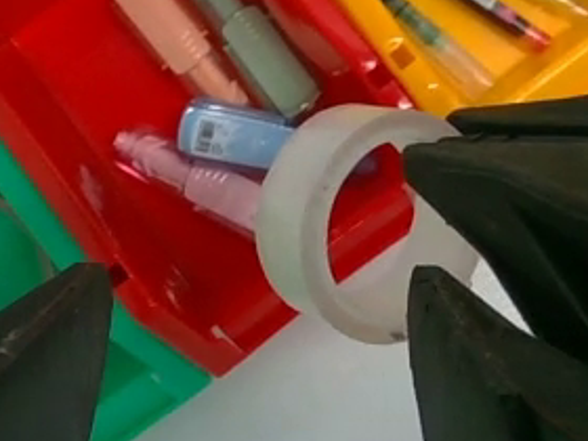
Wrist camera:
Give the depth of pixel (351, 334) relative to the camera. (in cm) 17.7
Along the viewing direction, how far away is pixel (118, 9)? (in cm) 33.9
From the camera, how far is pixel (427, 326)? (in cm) 12.8
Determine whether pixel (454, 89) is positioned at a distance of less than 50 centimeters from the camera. yep
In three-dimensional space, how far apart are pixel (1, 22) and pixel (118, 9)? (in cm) 4.7
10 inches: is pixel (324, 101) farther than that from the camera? yep
